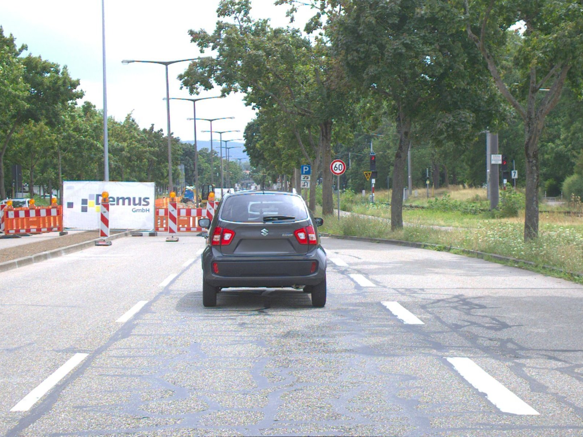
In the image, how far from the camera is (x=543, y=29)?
2674 centimetres

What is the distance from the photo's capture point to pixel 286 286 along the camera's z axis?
15662 millimetres

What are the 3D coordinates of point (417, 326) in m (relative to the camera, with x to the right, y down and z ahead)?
(1.47, 1.25, 14.57)

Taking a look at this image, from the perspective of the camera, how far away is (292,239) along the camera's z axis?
15.6 metres

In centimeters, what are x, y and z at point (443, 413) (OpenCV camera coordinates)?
(105, 134, 865)

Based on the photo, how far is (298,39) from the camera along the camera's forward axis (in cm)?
5022

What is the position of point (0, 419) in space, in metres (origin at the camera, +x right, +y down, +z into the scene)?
(-1.97, 1.36, 8.48)

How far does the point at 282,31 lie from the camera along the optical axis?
176 ft

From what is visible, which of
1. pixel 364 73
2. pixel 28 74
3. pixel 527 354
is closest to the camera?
pixel 527 354

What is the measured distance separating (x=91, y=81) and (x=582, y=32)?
4848cm

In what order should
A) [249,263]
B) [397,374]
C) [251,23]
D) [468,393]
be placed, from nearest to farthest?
[468,393], [397,374], [249,263], [251,23]

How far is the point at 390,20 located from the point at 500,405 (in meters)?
31.7

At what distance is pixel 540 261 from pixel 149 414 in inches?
721

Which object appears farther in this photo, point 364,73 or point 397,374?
point 364,73

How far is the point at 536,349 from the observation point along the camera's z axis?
1255 cm

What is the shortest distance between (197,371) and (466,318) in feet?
18.7

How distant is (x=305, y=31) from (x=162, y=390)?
42.7 m

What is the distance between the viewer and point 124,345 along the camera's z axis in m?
12.4

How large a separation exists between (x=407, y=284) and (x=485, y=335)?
24.1 feet

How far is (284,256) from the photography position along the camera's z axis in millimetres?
15614

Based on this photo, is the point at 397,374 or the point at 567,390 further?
the point at 397,374

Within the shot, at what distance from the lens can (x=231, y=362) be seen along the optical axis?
37.4 feet

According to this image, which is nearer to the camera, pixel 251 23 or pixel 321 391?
pixel 321 391
